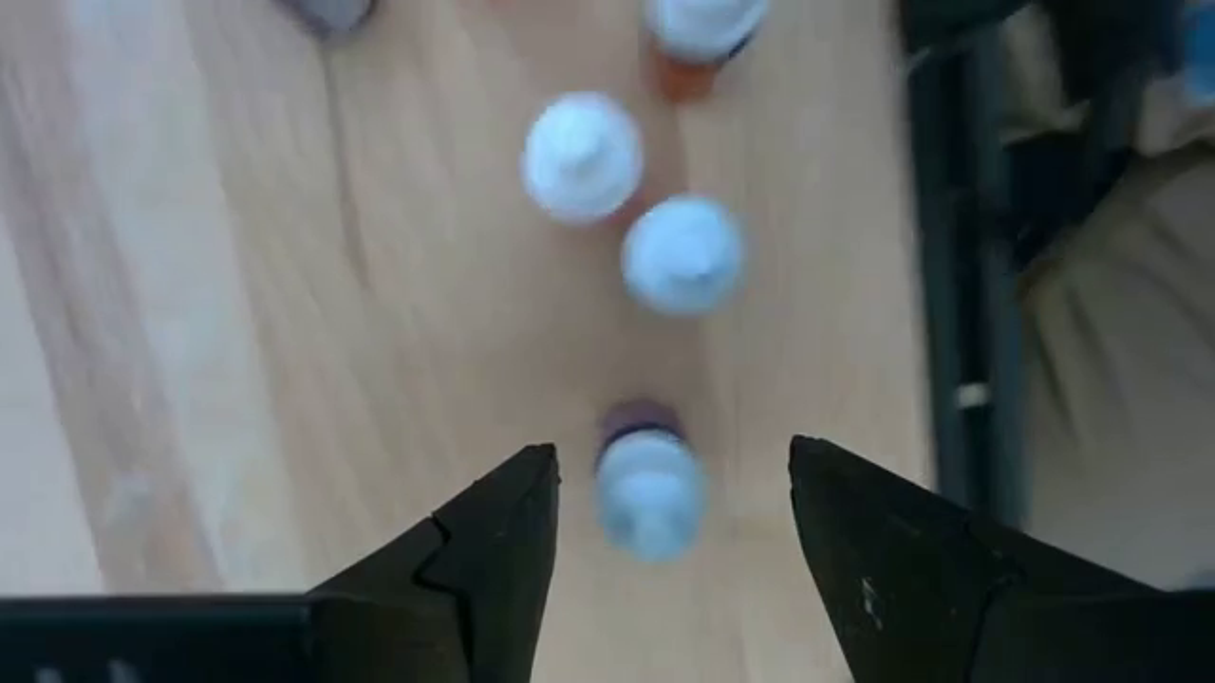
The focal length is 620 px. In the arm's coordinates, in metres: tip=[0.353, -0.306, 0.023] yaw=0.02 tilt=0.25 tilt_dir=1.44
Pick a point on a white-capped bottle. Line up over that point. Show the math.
White-capped bottle: pixel (648, 473)
Going straight down, the gripper lands at: (669, 455)
Gap right in the picture ≈ -0.006 m
Gap up in the picture ≈ 0.002 m
Picture right, in the arm's axes = (cos(yaw), sin(yaw)) = (cos(0.02), sin(0.02)) = (1.000, 0.020)
Picture up, in the arm's axes = (-sin(yaw), cos(yaw)) = (-0.020, 1.000)
Move = gap right * picture right + gap up * picture up = -0.006 * (1.000, 0.020) + 0.002 * (-0.020, 1.000) = (-0.006, 0.002) m
Target = tip + move = (0.353, -0.306) + (-0.006, 0.002) = (0.347, -0.304) m
Length of the move = sqrt((-0.006)^2 + 0.002^2) = 0.006 m
Lined up already (within 0.02 m)? 0.006 < 0.02, so yes
